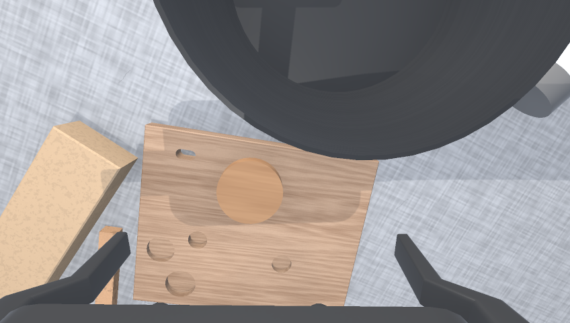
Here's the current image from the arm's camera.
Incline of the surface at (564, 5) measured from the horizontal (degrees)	80
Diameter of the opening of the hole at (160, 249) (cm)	1.6
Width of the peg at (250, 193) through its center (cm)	3.7
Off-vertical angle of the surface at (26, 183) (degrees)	89
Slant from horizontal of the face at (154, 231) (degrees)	0
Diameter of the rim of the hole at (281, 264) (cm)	1.2
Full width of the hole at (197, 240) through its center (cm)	1.1
